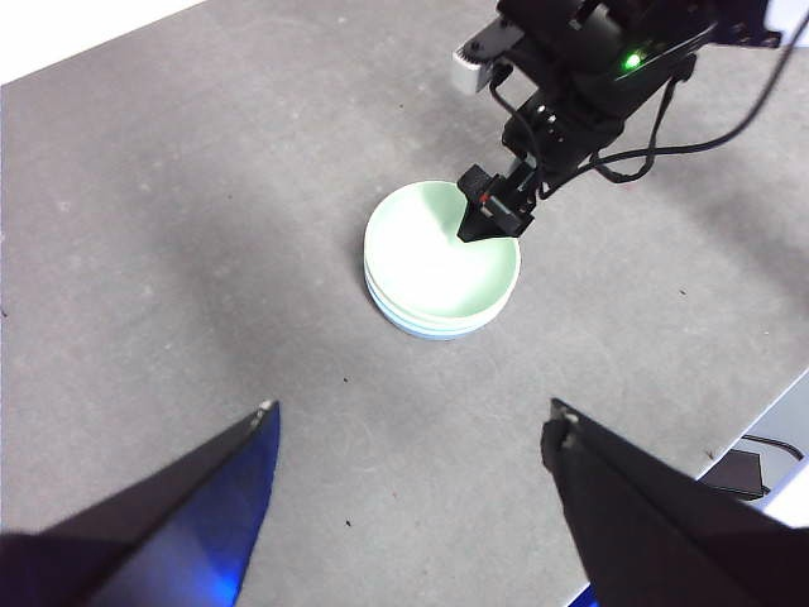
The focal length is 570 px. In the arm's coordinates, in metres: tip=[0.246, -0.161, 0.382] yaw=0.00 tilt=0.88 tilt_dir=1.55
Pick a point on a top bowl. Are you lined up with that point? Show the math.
Top bowl: at (448, 281)
Spot straight below the gripper: (405, 571)
Gap right in the image ≈ 0.039 m
Gap up in the image ≈ 0.236 m
Image right, in the arm's axes = (cos(yaw), sin(yaw)) = (cos(0.00), sin(0.00)) = (1.000, 0.000)
Image up, in the arm's axes = (-sin(yaw), cos(yaw)) = (0.000, 1.000)
Move = gap right * image right + gap up * image up = 0.039 * (1.000, 0.000) + 0.236 * (0.000, 1.000) = (0.039, 0.236) m
Goal = tip + move = (0.246, -0.161) + (0.039, 0.236) = (0.285, 0.075) m
Length of the move = sqrt(0.039^2 + 0.236^2) = 0.239 m
Lined up (within 0.02 m)? 0.239 >= 0.02, so no
